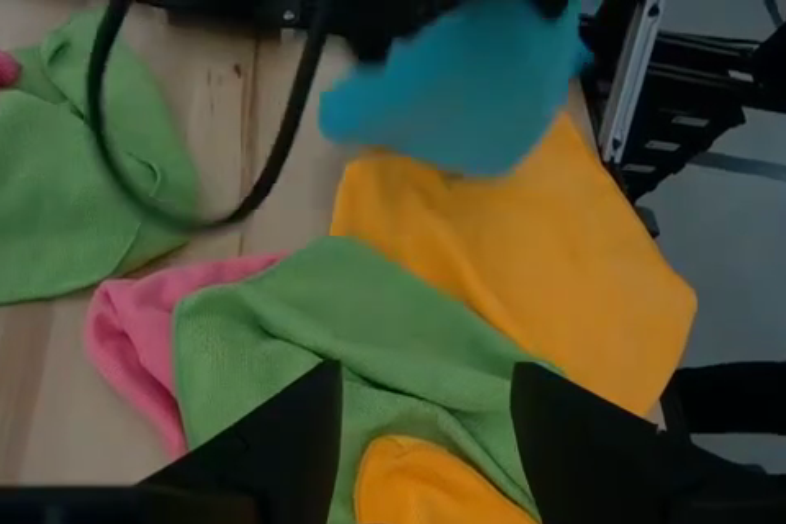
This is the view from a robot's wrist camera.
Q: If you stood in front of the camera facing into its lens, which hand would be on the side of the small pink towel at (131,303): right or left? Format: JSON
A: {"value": "right"}
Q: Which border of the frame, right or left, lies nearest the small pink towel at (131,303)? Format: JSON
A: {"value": "left"}
